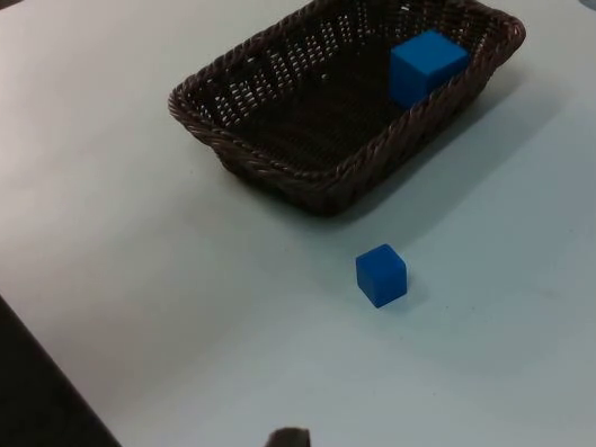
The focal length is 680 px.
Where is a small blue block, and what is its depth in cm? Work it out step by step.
Location: (425, 61)
Opposite edges: (390, 86), (452, 42)
Size in the image = sqrt((452 - 390)**2 + (86 - 42)**2) = 76 px
Real size ~ 6.6 cm
Distance = focal length * real size / size in the image = 680 * 6.6 / 76 = 59.1 cm
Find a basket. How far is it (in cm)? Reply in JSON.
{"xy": [294, 112], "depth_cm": 65.1}
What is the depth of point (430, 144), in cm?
62.3
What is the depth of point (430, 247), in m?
0.539
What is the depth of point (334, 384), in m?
0.459
